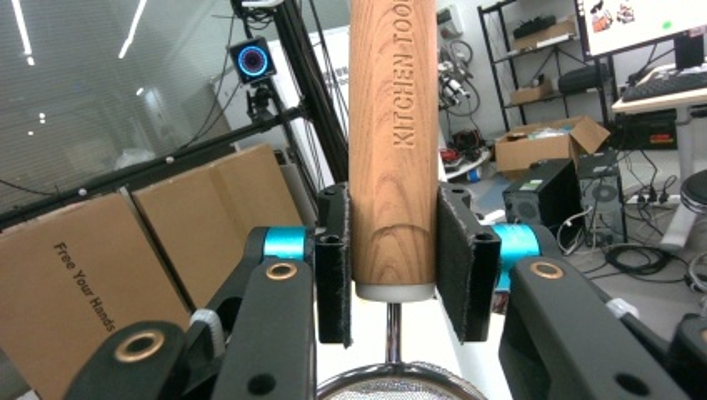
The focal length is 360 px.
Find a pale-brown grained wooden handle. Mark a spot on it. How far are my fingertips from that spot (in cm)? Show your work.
Where the fingertips would meet: pixel (381, 220), depth ~ 11.2 cm
Pale-brown grained wooden handle: pixel (394, 37), depth ~ 9.6 cm
Ahead = object depth - fingertip depth = 9.6 - 11.2 = -1.6 cm
Right of the fingertips ~ 0.2 cm
Down from the fingertips ~ -5.0 cm
Straight-line distance = sqrt(ahead**2 + right**2 + down**2) = sqrt((-1.6)**2 + 0.2**2 + (-5.0)**2) = 5.3 cm
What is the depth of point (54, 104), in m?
2.361
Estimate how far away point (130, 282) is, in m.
1.796
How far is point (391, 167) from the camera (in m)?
0.095
